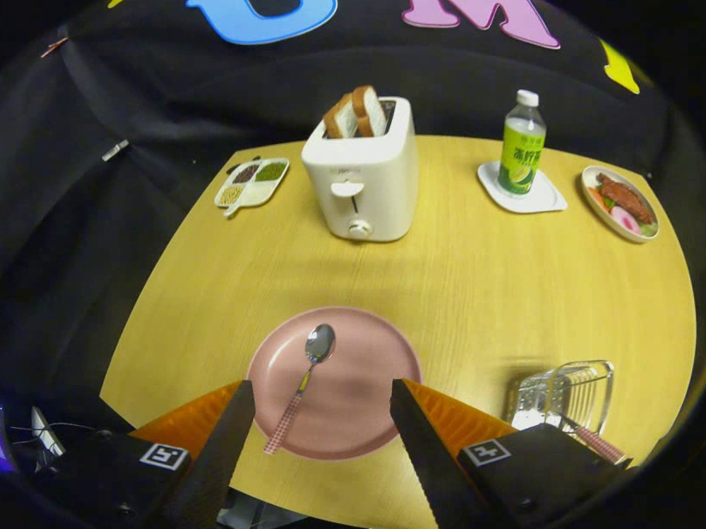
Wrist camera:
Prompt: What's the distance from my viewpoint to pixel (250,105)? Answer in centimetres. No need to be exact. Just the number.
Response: 59

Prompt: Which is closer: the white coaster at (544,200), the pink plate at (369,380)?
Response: pink plate

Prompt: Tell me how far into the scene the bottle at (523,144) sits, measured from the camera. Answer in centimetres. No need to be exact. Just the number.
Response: 30

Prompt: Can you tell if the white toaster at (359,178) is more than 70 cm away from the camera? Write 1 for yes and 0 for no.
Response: 0

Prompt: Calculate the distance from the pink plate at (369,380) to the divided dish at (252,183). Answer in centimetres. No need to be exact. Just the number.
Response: 50

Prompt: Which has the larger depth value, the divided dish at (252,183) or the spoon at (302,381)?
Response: divided dish

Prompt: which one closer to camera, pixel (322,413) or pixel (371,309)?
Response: pixel (322,413)

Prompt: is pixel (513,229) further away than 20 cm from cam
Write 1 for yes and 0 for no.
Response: 1

